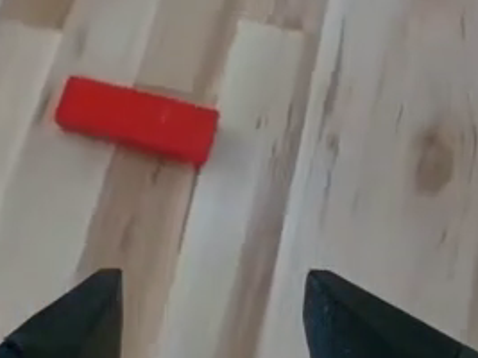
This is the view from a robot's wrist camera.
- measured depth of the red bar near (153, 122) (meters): 0.276
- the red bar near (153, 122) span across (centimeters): 2.7
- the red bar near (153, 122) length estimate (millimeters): 75
